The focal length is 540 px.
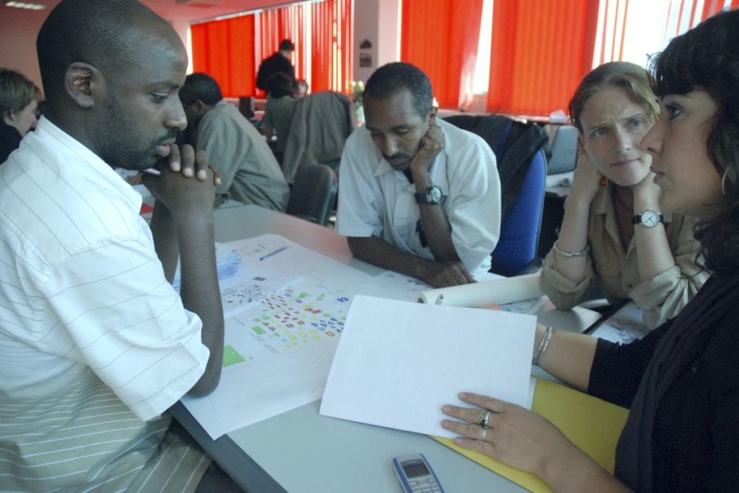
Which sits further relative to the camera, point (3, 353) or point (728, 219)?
point (3, 353)

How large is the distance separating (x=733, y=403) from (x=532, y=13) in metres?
5.38

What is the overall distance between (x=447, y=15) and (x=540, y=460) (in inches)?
235

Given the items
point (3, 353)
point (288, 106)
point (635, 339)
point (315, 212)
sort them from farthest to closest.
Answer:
point (288, 106), point (315, 212), point (635, 339), point (3, 353)

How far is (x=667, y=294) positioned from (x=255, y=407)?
2.98 feet

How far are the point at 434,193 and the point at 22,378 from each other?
114 centimetres

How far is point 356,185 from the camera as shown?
1797mm

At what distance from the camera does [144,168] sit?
1016 mm

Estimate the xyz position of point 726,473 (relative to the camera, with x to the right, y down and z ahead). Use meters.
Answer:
(0.37, 0.24, 0.57)

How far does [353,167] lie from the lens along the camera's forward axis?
5.95ft

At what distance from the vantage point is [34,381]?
33.5 inches

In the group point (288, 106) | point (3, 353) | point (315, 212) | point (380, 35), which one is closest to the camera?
point (3, 353)

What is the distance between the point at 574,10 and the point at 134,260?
5.20 m

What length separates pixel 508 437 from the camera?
78 cm

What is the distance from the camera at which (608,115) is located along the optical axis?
1270 mm

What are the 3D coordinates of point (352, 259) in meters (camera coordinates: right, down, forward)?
(-0.05, 0.04, 1.65)

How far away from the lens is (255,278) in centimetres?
144

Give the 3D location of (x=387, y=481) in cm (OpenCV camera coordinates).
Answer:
(2, 32, 73)

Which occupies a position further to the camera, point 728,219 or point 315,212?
point 315,212

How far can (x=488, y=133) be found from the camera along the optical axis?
1.95 meters

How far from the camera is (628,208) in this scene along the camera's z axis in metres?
1.39

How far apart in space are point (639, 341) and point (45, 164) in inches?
40.6

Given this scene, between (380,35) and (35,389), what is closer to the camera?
(35,389)
